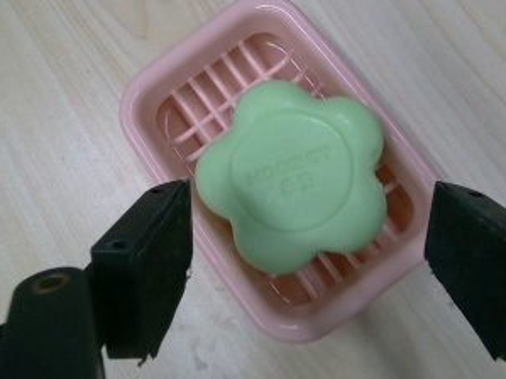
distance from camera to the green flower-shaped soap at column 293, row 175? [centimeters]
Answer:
11 centimeters
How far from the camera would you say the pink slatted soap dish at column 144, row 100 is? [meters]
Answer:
0.15 meters
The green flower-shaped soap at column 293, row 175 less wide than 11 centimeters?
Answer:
Yes
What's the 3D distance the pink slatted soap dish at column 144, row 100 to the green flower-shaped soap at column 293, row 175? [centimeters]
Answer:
7 centimeters
